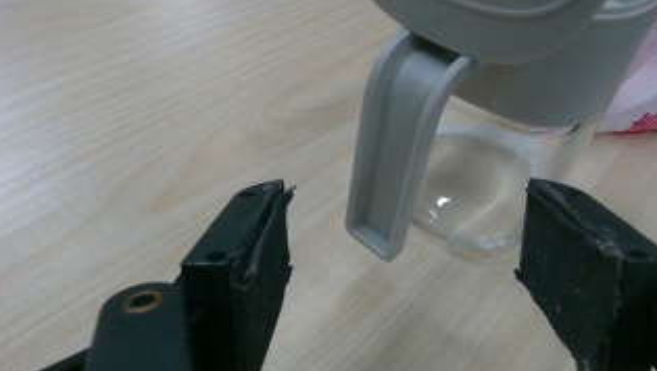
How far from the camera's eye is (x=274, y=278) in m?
0.091

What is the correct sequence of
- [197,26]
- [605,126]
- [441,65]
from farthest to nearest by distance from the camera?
[197,26], [605,126], [441,65]

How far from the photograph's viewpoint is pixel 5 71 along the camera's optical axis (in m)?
0.253

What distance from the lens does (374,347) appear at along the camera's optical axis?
0.151m

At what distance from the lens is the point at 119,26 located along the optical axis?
0.964ft

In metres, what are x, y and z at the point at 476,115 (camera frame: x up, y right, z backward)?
(0.039, 0.083, -0.245)

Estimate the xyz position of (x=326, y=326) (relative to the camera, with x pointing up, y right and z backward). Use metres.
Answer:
(-0.048, 0.000, -0.156)

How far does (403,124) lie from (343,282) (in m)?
0.073

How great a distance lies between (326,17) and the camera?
32.0 cm

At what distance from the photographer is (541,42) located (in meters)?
0.094

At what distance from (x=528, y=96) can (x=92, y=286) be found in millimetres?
157

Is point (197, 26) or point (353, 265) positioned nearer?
point (353, 265)

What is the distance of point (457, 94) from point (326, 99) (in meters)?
0.121

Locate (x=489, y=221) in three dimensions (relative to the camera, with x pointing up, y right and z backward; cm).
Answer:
(-1.6, 7.0, -19.0)

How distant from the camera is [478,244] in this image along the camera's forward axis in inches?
7.10

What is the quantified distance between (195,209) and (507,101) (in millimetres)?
129

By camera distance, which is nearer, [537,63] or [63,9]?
[537,63]

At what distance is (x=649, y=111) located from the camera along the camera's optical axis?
0.220 metres

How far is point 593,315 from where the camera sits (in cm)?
7.2

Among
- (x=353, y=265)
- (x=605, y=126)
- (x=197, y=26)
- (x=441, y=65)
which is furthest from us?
(x=197, y=26)

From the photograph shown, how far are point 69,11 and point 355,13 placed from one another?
7.33 inches

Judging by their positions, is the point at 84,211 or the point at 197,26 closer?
the point at 84,211

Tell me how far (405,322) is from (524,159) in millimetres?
113
